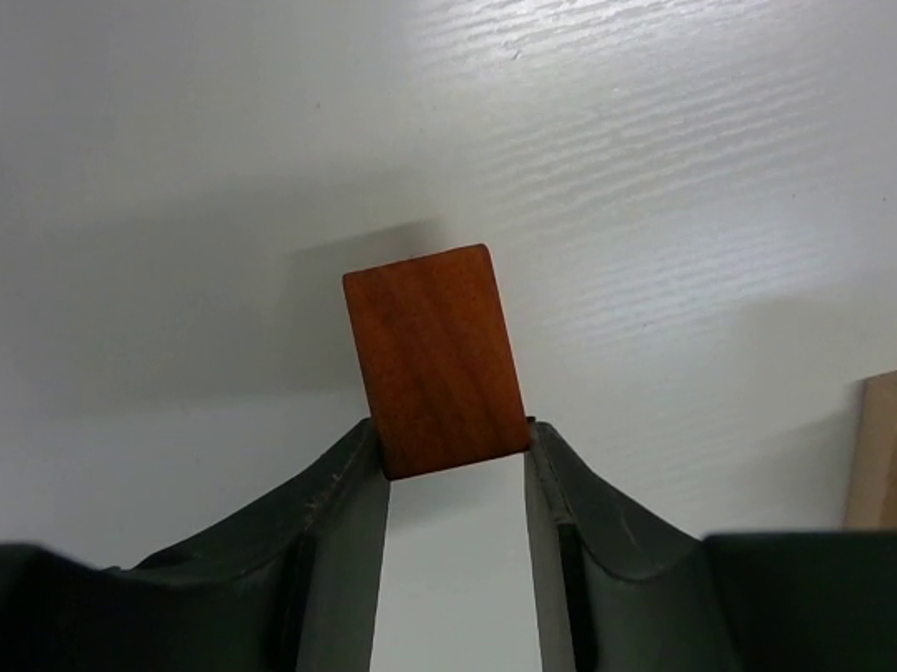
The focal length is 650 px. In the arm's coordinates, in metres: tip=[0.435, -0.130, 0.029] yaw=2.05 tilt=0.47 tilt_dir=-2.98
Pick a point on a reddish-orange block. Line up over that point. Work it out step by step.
Reddish-orange block: at (425, 316)
Where the gripper would land: (446, 393)
Offset right in the image ≈ -0.007 m
Offset up in the image ≈ 0.033 m
Image right, in the arm's axes = (cos(yaw), sin(yaw)) = (cos(2.05), sin(2.05)) = (-0.461, 0.887)
Image up, in the arm's axes = (-sin(yaw), cos(yaw)) = (-0.887, -0.461)
Move = offset right · image right + offset up · image up = -0.007 · (-0.461, 0.887) + 0.033 · (-0.887, -0.461) = (-0.026, -0.021) m
New position = tip + move = (0.435, -0.130) + (-0.026, -0.021) = (0.409, -0.151) m
Distance to move = √((-0.026)² + (-0.021)²) = 0.033 m
Lined up to begin with (within 0.02 m)? 0.033 ≥ 0.02, so no
